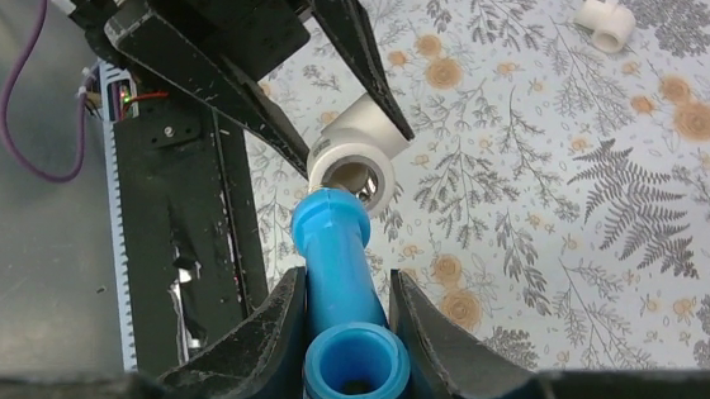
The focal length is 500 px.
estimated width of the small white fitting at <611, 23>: 58 mm
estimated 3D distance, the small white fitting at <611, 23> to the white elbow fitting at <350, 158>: 441 mm
